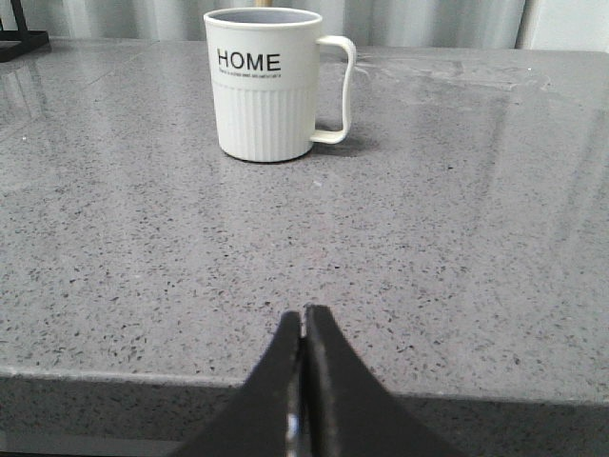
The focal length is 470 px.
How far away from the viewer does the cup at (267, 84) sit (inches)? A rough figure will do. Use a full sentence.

Seen from the camera, the cup at (267, 84) lies at a depth of 13 inches.

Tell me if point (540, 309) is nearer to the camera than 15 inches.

Yes.

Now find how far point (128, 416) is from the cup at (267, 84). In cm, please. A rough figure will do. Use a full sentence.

Point (128, 416) lies at a distance from the cup at (267, 84) of about 22 centimetres.

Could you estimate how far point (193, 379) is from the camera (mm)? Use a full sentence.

The distance between the lens and point (193, 379) is 182 millimetres.

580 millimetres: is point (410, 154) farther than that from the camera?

No.

